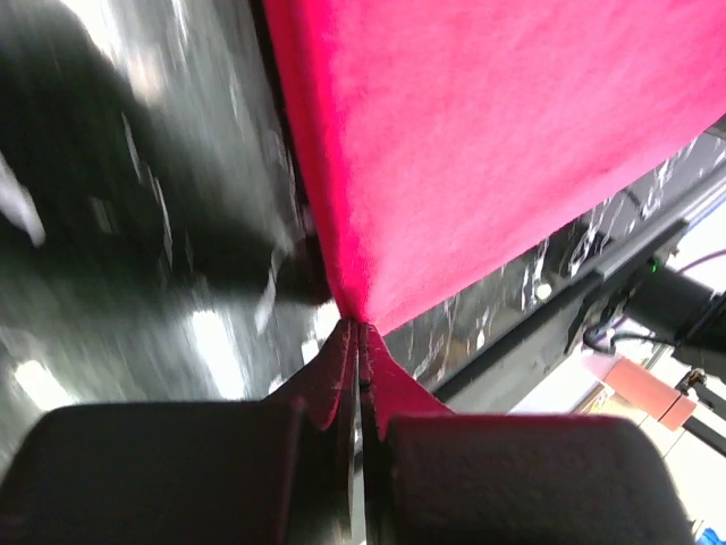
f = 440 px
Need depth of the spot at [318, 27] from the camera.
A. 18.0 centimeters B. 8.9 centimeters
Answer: B
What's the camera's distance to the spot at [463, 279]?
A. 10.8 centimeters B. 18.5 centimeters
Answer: B
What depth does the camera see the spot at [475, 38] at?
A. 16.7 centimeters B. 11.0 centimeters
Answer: B
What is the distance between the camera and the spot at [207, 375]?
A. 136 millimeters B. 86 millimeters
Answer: A
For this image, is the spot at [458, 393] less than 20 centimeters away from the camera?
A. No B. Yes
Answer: A
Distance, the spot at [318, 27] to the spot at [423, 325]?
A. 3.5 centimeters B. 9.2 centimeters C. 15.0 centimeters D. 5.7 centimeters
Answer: C
